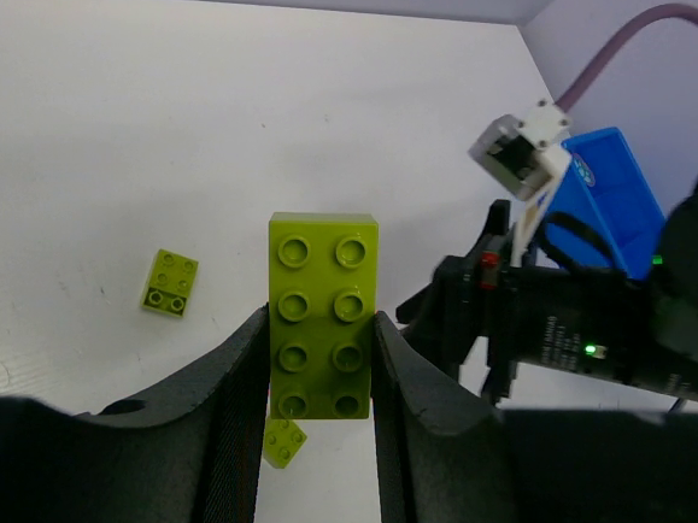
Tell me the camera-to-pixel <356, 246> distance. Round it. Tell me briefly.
The camera is 13 centimetres from pixel <356, 246>.
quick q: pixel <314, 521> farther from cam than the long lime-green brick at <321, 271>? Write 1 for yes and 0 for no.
1
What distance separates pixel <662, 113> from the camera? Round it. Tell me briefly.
Roughly 77 centimetres from the viewpoint.
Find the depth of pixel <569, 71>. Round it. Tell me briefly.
Close to 85 centimetres.
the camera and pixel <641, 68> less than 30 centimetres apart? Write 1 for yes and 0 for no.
0
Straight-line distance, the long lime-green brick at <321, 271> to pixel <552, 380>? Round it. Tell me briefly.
That's roughly 56 centimetres.
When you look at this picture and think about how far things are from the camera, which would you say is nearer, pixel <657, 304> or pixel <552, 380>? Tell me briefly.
Closer: pixel <657, 304>
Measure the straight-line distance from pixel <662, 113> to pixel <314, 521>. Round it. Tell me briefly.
~80 centimetres
